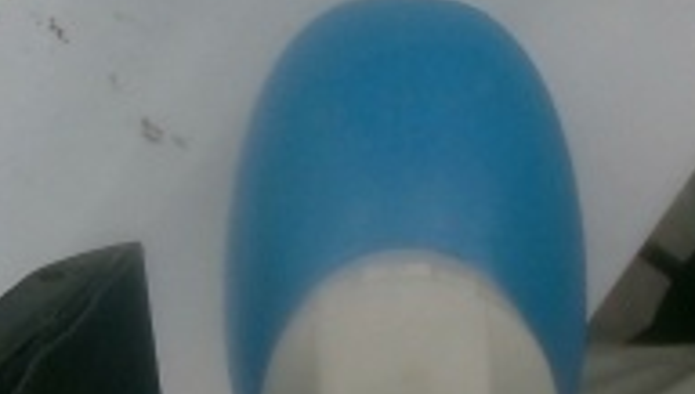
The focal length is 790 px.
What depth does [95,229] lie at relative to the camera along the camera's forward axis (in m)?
0.277

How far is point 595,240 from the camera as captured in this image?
0.876ft

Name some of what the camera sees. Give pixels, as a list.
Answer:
- bottle (410, 207)

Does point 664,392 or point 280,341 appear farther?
point 664,392

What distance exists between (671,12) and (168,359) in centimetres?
21.0

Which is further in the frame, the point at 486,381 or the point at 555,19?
the point at 555,19

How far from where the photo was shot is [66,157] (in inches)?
10.79

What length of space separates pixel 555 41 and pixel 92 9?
0.152 meters

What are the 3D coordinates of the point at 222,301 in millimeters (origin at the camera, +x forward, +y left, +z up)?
(279, 43, -37)

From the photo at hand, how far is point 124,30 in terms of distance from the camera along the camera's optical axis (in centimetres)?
26.6

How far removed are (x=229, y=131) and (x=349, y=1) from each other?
0.059m

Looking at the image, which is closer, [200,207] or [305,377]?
[305,377]

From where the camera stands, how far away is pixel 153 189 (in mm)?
274

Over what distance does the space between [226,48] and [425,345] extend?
7.96 inches

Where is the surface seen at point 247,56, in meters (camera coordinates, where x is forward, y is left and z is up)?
(0.265, 0.032, 0.046)

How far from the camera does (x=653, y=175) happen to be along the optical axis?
0.262 meters

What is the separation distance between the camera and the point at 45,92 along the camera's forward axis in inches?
10.66

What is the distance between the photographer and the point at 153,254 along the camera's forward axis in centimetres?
27.7
